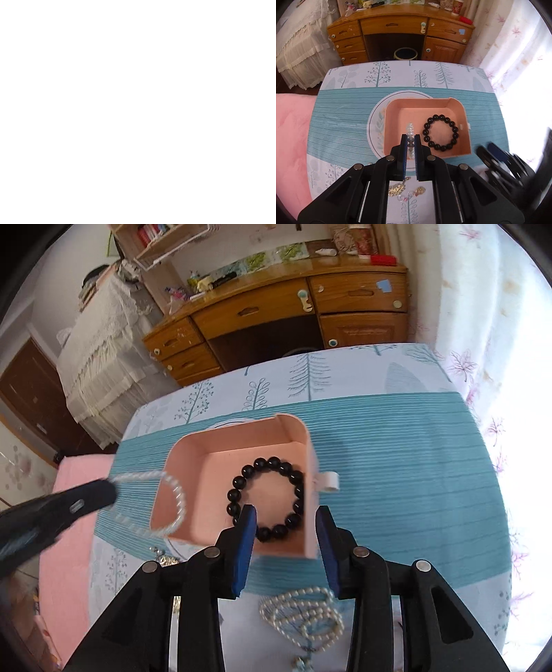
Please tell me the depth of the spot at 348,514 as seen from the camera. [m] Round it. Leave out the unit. 0.19
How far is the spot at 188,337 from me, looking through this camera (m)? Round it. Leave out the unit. 0.77
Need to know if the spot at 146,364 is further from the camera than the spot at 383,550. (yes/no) yes
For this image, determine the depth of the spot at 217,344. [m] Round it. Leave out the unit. 0.82
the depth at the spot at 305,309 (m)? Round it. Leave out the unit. 0.62
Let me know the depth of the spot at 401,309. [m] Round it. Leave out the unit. 0.53
